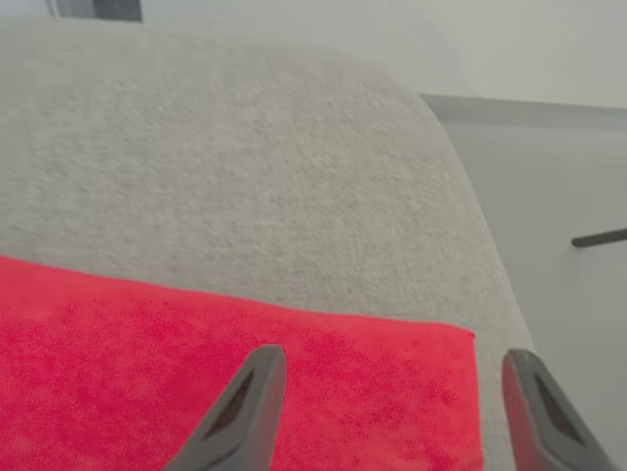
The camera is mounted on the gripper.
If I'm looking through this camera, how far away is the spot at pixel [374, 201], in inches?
12.1 inches.
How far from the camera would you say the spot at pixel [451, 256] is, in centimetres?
29.6 centimetres.
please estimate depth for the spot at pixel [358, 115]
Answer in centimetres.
34.8 centimetres.
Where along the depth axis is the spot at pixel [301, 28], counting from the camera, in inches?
26.3 inches.
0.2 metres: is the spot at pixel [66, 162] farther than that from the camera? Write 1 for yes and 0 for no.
1
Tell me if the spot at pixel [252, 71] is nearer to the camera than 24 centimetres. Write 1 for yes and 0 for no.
0
